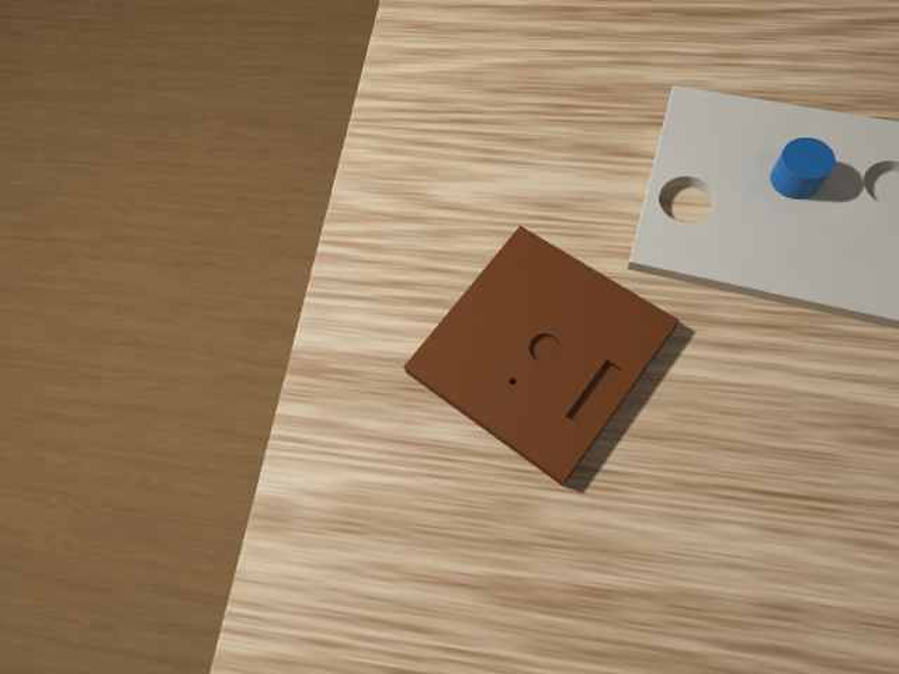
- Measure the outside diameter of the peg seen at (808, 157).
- 3.0 centimetres
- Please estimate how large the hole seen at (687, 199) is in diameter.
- 3.5 centimetres
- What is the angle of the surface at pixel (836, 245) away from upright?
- 90 degrees
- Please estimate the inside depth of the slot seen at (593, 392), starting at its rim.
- 0.4 centimetres
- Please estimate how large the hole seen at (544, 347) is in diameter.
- 1.8 centimetres
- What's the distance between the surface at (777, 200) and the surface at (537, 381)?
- 19.0 centimetres
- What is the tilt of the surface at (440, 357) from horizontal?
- 0 degrees
